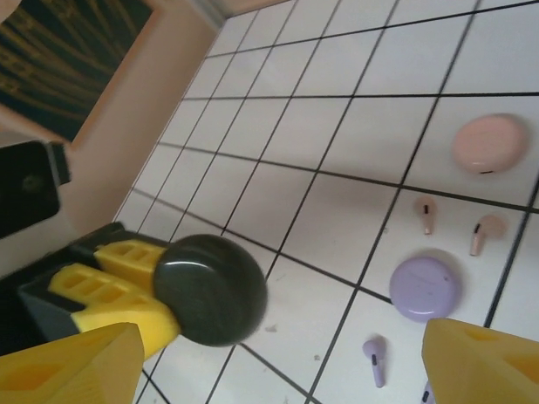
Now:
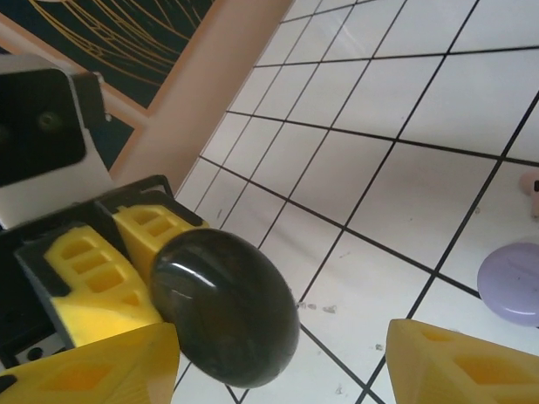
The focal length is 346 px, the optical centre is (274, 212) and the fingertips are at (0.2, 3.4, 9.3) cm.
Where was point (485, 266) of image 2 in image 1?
[394, 277]
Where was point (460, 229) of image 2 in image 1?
[373, 248]
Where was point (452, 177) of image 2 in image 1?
[364, 203]
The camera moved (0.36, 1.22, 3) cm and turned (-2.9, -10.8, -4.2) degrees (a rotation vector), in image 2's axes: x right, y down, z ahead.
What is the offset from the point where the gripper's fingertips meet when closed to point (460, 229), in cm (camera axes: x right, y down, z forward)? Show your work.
Same point in image 1: (373, 248)
Lens distortion: small
With the camera's turn undone = (373, 248) rotated by (2.9, 10.8, 4.2) degrees = (445, 243)
Disparity in x = 445 - 460 = -15 px
Pixels from centre = 445 - 274 = 171 px
Depth = (focal length · move right - pixels from centre · move ahead) / disparity = (346 · 0.36 - 171 · 3) / (-15) = (124.56 - 513) / (-15) = -388.44 / (-15) = 25.9 cm
Right of the camera = (x - centre x) · depth / focal length = (460 - 274) · 25.9 / 346 = 13.9 cm
Down from the camera = (y - centre y) · depth / focal length = (229 - 212) · 25.9 / 346 = 1.3 cm
From the fingertips = (right, down, depth) - fingertips = (13.9, 1.3, 25.9) - (0.2, 3.4, 9.3) = (13.7, -2.1, 16.6) cm
Between the fingers? no
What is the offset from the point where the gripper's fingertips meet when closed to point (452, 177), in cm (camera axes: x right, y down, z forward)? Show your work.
Same point in image 1: (364, 203)
Lens distortion: small
With the camera's turn undone = (364, 203) rotated by (2.9, 10.8, 4.2) degrees = (440, 194)
Disparity in y = 194 - 177 = 17 px
Pixels from centre = 194 - 212 = -18 px
Depth = (focal length · move down - pixels from centre · move ahead) / disparity = (346 · 1.22 - (-18) · 3) / 17 = (422.12 - (-54)) / 17 = 476.12 / 17 = 28.0 cm
Right of the camera = (x - centre x) · depth / focal length = (452 - 274) · 28.0 / 346 = 14.4 cm
Down from the camera = (y - centre y) · depth / focal length = (177 - 212) · 28.0 / 346 = -2.8 cm
From the fingertips = (right, down, depth) - fingertips = (14.4, -2.8, 28.0) - (0.2, 3.4, 9.3) = (14.2, -6.2, 18.7) cm
Between the fingers? no
